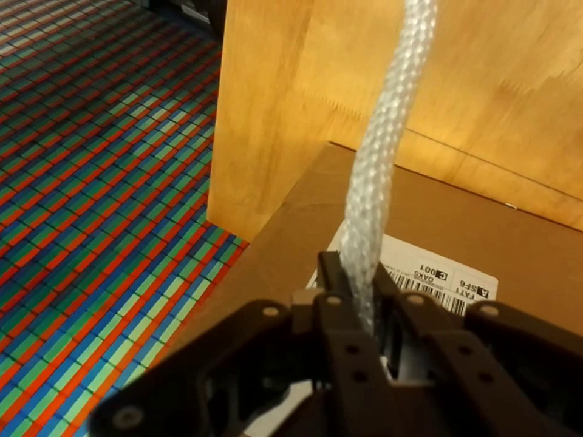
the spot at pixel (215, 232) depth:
82.6 centimeters
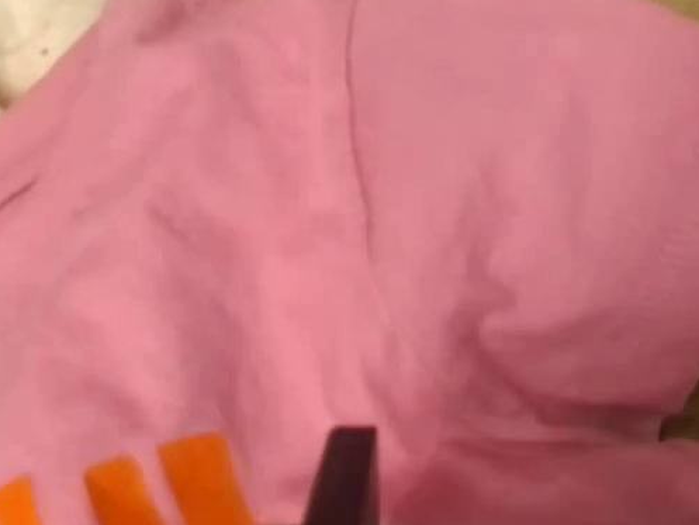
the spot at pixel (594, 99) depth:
17.9 centimeters
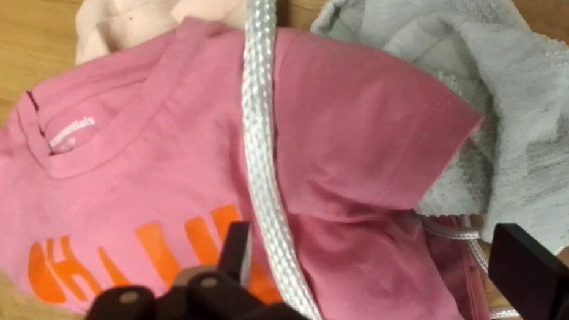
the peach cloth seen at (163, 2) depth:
24.0 centimeters
